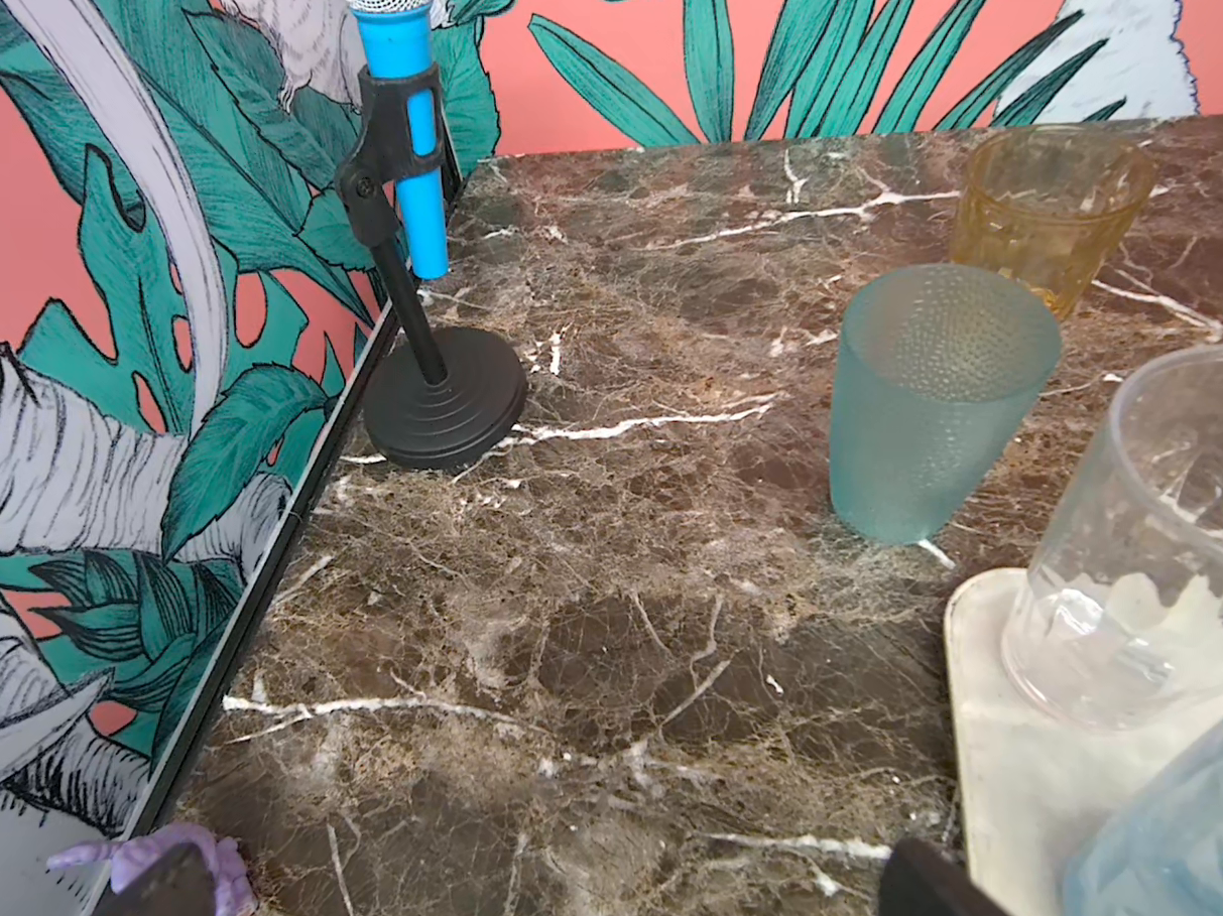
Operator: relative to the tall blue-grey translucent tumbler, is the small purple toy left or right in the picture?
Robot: left
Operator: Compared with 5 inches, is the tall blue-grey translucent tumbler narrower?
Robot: yes
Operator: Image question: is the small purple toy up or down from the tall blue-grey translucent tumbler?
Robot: down
